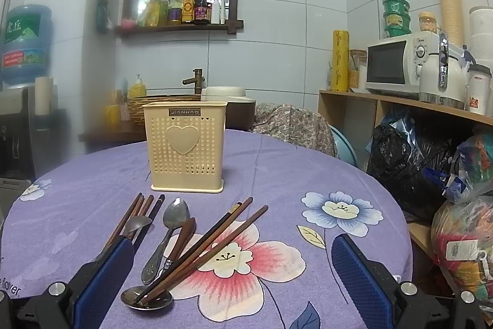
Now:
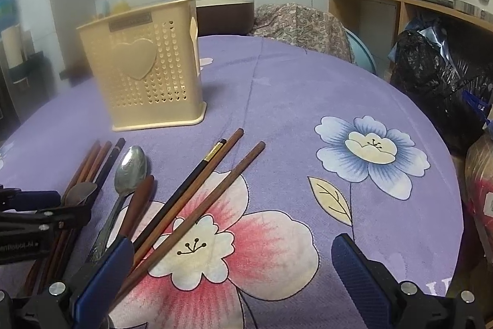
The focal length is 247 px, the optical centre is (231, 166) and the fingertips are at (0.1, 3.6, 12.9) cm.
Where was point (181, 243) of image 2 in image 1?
[218, 254]
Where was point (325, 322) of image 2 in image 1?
[312, 293]
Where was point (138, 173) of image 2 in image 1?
[185, 215]
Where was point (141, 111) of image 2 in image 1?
[179, 178]
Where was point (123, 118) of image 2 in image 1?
[163, 181]
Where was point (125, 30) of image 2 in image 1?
[180, 117]
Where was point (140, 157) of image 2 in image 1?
[185, 205]
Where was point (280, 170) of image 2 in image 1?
[277, 221]
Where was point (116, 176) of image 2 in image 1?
[166, 215]
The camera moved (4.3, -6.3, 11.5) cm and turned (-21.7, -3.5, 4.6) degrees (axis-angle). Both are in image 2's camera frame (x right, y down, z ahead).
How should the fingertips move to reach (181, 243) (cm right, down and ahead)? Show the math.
Match in image 1: (218, 254)
Lens distortion: small
With the camera's turn undone = (218, 254) rotated by (21.7, 3.5, -4.6) degrees = (237, 157)
Disparity in y = 157 - 243 = -86 px
Pixels from centre = 157 - 166 = -9 px
Depth = (focal length × move down - pixels from centre × move ahead) / disparity = (247 × (-6.3) - (-9) × 11.5) / (-86) = (-1556.1 - (-103.5)) / (-86) = -1452.6 / (-86) = 16.9 cm
Right of the camera ≈ -3.7 cm
Down from the camera ≈ 5.5 cm
Offset = (right, down, depth) - fingertips = (-3.7, 5.5, 16.9) - (0.1, 3.6, 12.9) = (-3.8, 1.9, 4.0) cm
Between the fingers? no
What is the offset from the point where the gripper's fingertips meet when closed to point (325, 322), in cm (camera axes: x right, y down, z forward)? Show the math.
Match in image 1: (312, 293)
Lens distortion: noticeable, but triangulation still works here
With the camera's turn undone = (312, 293) rotated by (21.7, 3.5, -4.6) degrees = (325, 185)
Disparity in y = 185 - 322 = -137 px
Pixels from centre = 185 - 166 = 19 px
Depth = (focal length × move down - pixels from centre × move ahead) / disparity = (247 × (-6.3) - 19 × 11.5) / (-137) = (-1556.1 - 218.5) / (-137) = -1774.6 / (-137) = 13.0 cm
Right of the camera ≈ 6.1 cm
Down from the camera ≈ 10.3 cm
Offset = (right, down, depth) - fingertips = (6.1, 10.3, 13.0) - (0.1, 3.6, 12.9) = (6.0, 6.7, 0.1) cm
Between the fingers? no
